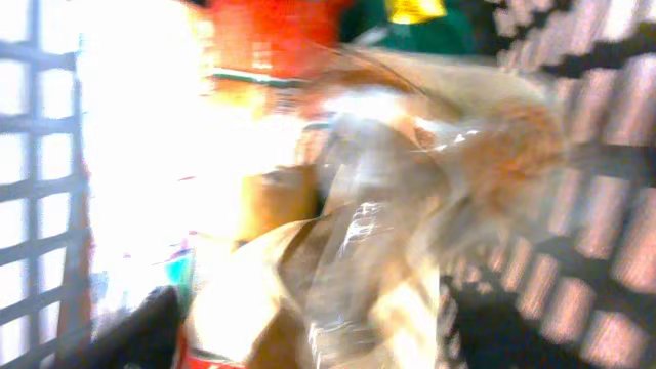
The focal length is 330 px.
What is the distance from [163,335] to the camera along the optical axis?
74 mm

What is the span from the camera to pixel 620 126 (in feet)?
0.654

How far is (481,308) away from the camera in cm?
8.3

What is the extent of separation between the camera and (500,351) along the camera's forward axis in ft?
0.242

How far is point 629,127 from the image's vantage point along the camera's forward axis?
0.641 feet

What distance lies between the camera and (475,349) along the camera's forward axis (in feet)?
0.277

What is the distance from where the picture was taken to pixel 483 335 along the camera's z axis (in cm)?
8.0

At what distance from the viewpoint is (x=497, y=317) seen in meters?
0.077
